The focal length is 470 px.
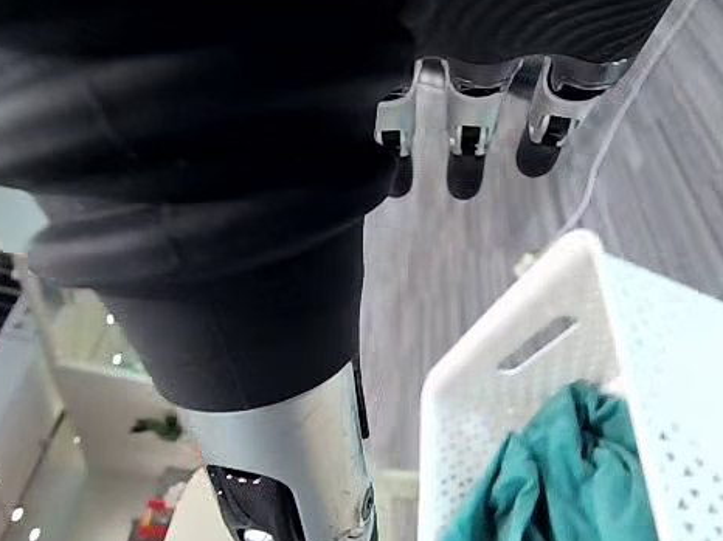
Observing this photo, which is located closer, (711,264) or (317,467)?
(317,467)

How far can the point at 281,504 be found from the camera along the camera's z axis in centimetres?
7.3

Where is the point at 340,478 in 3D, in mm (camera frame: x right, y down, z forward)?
(-3, 35, 77)

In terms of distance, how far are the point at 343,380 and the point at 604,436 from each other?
275 mm

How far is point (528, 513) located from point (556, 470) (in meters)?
0.03

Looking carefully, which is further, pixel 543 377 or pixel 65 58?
pixel 543 377

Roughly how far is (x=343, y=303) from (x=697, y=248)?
92.6 centimetres

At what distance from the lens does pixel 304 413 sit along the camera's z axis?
6.7 centimetres

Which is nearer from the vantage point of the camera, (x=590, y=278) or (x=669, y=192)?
(x=590, y=278)

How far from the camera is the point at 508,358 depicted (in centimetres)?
34.2

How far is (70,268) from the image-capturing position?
0.196 feet

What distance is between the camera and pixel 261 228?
0.05 metres

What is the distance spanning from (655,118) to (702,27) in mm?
189

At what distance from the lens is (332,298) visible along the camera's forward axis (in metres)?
0.06

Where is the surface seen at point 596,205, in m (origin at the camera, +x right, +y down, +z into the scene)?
(0.549, -0.151, 1.068)

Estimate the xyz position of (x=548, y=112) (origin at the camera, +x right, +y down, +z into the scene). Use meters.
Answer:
(0.062, -0.052, 0.153)

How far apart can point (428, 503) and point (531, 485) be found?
0.270 ft

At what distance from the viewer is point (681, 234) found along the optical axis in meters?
0.82

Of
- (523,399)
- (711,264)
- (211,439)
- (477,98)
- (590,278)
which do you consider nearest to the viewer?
(211,439)

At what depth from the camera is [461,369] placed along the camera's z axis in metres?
0.37

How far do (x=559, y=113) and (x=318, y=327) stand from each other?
12.9cm

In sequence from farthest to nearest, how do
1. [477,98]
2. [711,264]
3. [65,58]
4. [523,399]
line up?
[711,264] → [523,399] → [477,98] → [65,58]

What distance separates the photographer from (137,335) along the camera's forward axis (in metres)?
0.07
